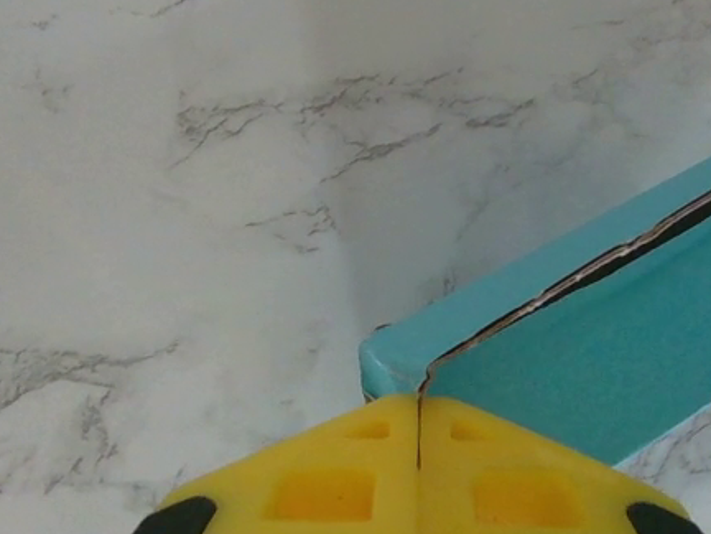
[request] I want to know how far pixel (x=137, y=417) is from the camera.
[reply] About 0.199 meters from the camera.
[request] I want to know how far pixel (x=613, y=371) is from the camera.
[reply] About 0.116 meters from the camera.
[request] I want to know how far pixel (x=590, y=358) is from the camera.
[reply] About 0.115 meters from the camera.
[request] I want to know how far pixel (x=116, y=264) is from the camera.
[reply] About 0.196 meters from the camera.
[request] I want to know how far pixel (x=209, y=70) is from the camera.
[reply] About 0.201 meters from the camera.
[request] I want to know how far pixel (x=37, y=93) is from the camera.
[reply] About 0.189 meters from the camera.
